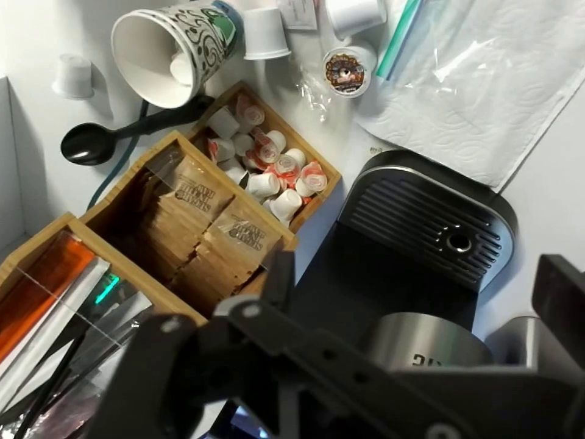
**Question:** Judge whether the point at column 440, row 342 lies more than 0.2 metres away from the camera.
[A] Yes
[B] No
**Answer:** [A]

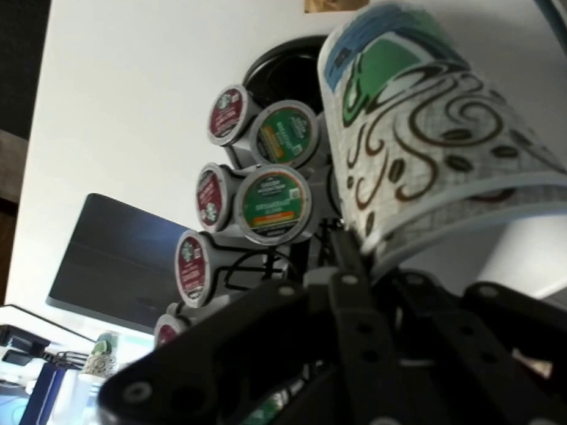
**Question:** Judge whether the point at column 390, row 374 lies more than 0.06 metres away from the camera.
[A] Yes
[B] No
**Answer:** [A]

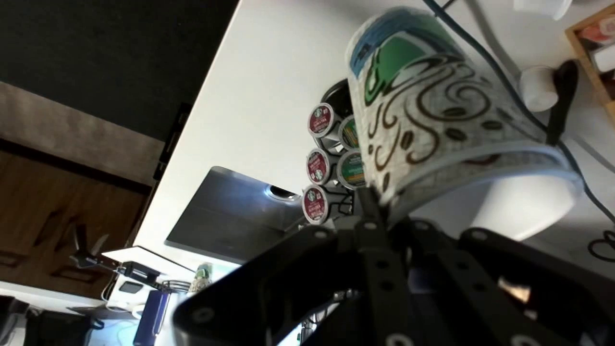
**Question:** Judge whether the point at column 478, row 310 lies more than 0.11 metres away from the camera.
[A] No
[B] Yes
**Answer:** [A]

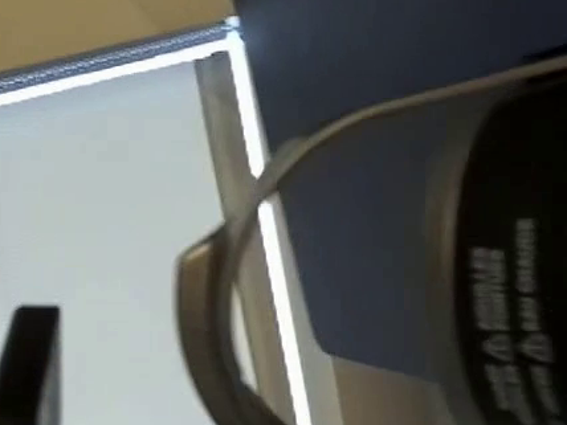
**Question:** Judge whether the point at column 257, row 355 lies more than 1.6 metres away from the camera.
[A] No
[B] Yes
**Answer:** [A]

